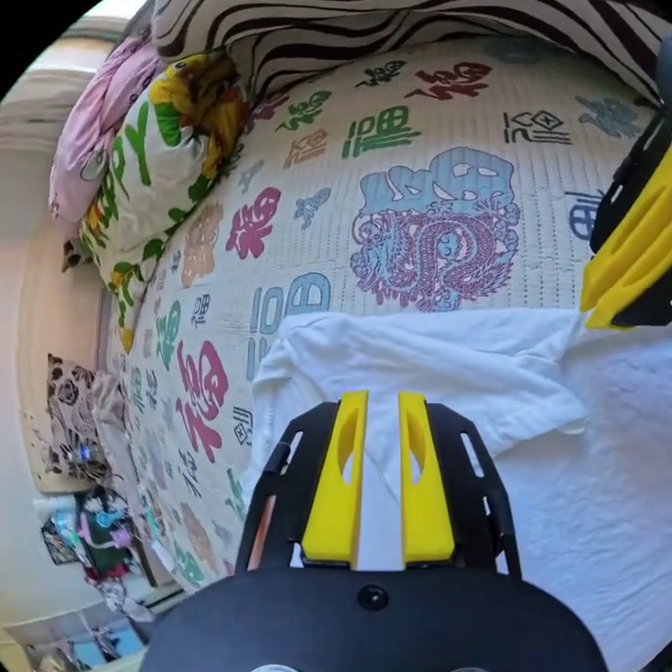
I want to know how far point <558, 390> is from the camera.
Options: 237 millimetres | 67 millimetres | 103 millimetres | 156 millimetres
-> 156 millimetres
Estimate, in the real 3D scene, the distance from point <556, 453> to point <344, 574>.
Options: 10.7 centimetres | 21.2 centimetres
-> 21.2 centimetres
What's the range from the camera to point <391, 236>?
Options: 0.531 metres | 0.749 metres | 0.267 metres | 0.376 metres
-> 0.267 metres
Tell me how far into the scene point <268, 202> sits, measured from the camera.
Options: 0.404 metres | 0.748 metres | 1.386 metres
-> 0.404 metres
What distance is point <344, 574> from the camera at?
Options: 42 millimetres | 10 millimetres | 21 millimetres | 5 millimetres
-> 42 millimetres
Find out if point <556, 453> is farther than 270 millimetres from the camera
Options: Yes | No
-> No
